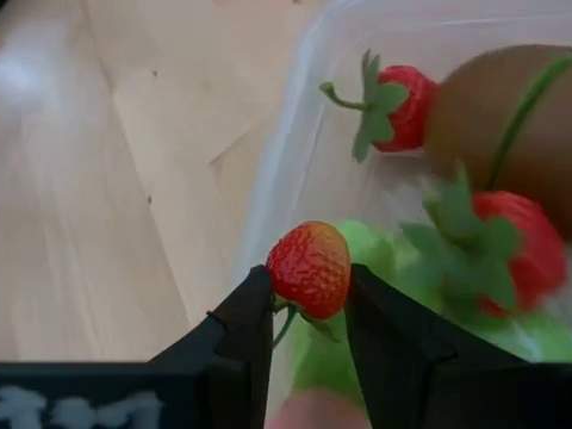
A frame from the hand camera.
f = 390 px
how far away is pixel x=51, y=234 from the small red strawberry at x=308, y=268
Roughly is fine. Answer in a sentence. I get 24 cm.
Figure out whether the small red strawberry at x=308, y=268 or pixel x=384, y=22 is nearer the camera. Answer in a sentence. That would be the small red strawberry at x=308, y=268.
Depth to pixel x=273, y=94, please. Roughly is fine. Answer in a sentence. I'd estimate 20 cm.
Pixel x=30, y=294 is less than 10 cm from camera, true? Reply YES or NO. NO.
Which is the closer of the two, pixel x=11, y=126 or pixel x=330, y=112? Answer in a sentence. That's pixel x=330, y=112.
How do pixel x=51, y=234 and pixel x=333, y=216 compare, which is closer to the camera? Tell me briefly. Pixel x=333, y=216, it seems.
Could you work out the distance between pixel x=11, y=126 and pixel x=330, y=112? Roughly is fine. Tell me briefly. ~29 cm
